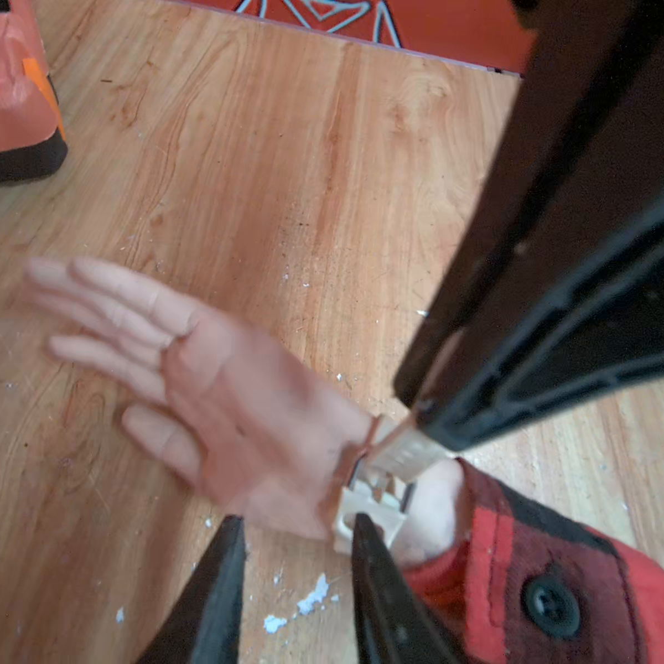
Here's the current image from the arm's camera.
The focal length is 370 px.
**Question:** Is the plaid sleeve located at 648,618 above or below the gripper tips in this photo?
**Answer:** Below.

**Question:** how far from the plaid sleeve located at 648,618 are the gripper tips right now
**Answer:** Around 0.114 meters.

